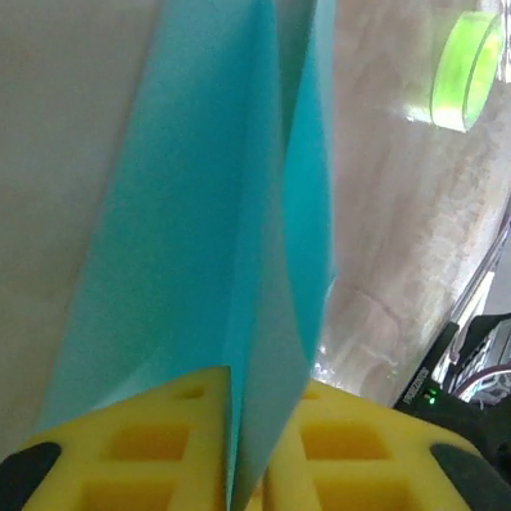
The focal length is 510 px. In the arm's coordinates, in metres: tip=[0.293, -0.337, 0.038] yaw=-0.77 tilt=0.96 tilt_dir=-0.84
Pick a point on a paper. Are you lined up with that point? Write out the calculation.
Paper: pixel (207, 270)
Spot straight below the gripper: (168, 347)
Error right in the image ≈ 0.012 m
Error up in the image ≈ 0.013 m
Image right, in the arm's axes = (cos(yaw), sin(yaw)) = (cos(-0.77), sin(-0.77)) = (0.718, -0.696)
Image up, in the arm's axes = (-sin(yaw), cos(yaw)) = (0.696, 0.718)
Move = error right × image right + error up × image up = 0.012 × (0.718, -0.696) + 0.013 × (0.696, 0.718) = (0.018, 0.001) m
New position = tip + move = (0.293, -0.337) + (0.018, 0.001) = (0.311, -0.336) m
Length of the move = √(0.018² + 0.001²) = 0.018 m
Lined up (within 0.02 m)? 0.018 < 0.02, so yes
